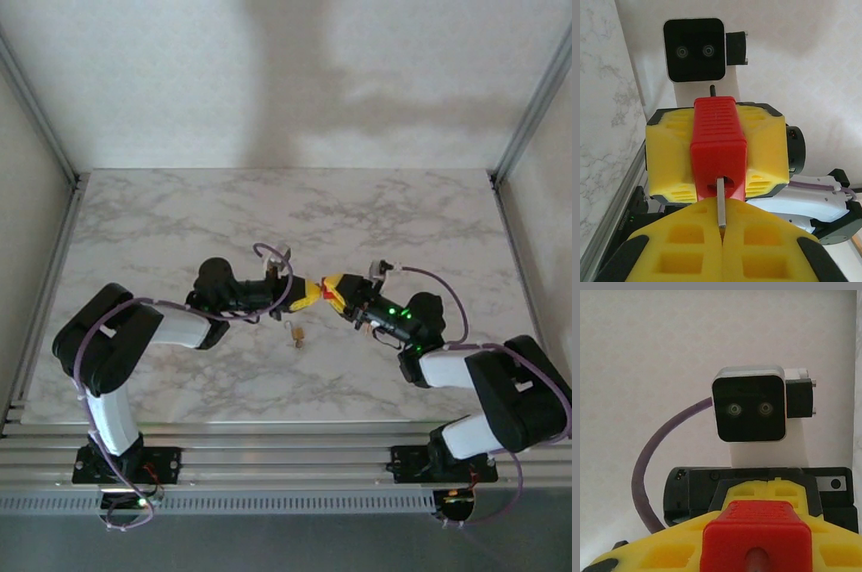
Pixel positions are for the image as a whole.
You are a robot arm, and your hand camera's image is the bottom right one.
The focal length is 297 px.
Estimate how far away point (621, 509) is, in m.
0.77
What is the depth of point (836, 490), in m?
0.18
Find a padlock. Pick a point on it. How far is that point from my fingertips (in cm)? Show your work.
Where the fingertips would meet: at (757, 528), depth ≈ 9.3 cm
Padlock: at (754, 547), depth ≈ 5.7 cm
Ahead = object depth − fingertip depth = 5.7 − 9.3 = -3.6 cm
Right of the fingertips ≈ -0.1 cm
Down from the fingertips ≈ -1.0 cm
Distance = √(ahead² + right² + down²) = √((-3.6)² + (-0.1)² + (-1.0)²) = 3.7 cm
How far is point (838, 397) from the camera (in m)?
0.78
